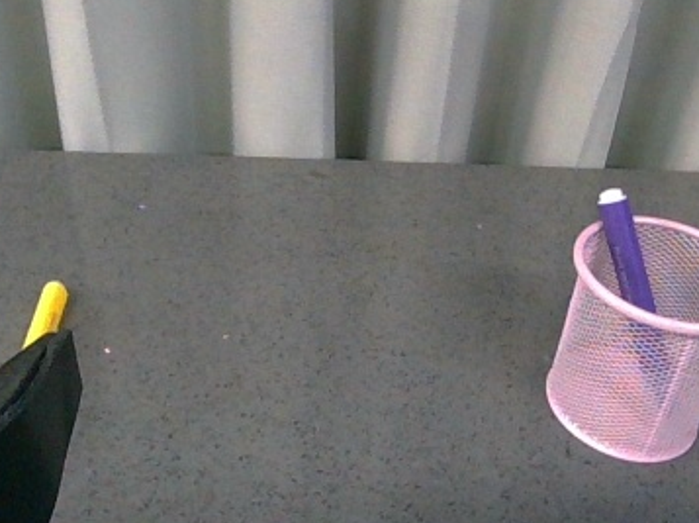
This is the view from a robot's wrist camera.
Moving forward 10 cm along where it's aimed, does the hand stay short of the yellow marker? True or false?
true
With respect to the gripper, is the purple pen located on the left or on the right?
right
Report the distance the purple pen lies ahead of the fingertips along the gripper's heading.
25.8 cm
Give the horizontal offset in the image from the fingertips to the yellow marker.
left: 16.7 cm
